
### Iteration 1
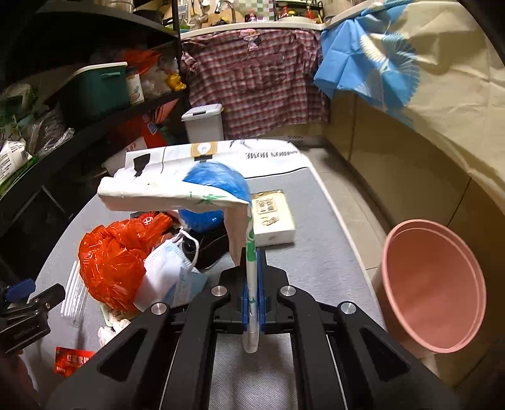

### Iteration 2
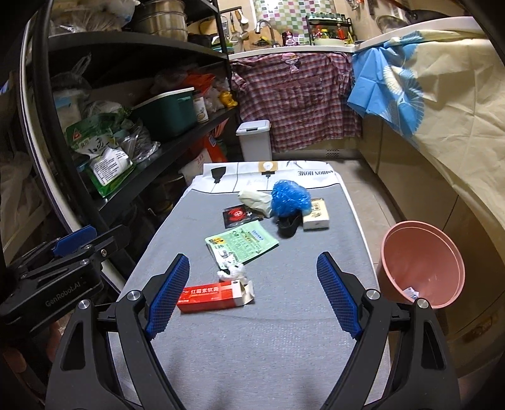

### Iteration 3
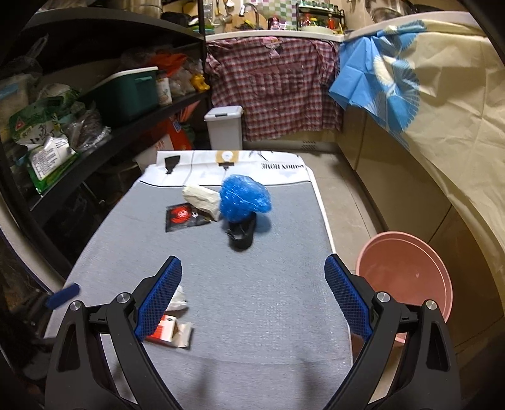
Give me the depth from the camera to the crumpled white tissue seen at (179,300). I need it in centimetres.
22.2 cm

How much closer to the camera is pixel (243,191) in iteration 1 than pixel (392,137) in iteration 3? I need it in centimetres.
32.2 cm

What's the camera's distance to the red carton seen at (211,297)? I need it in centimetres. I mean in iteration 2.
26.3 cm

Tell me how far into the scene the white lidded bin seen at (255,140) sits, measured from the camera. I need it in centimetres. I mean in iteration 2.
108.0 cm

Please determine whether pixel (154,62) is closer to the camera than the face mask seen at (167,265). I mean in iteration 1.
no

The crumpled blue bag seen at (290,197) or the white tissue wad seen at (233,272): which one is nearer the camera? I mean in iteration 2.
the white tissue wad

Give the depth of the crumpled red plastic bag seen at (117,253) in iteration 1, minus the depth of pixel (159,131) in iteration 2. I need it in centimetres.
-44.0 cm

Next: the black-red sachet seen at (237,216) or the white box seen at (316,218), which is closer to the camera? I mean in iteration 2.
the white box

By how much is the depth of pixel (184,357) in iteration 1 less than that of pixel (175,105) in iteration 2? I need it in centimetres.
51.3 cm

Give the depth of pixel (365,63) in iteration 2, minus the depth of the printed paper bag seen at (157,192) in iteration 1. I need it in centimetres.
54.2 cm

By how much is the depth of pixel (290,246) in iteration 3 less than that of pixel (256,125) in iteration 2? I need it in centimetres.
78.1 cm

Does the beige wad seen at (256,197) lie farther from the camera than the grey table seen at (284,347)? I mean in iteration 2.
yes

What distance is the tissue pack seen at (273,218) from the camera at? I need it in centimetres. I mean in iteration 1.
21.2 cm

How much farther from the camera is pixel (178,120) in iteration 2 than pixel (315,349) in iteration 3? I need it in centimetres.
42.1 cm

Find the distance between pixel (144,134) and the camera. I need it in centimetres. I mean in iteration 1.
66.4 cm

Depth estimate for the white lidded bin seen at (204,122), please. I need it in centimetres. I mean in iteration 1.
84.8 cm

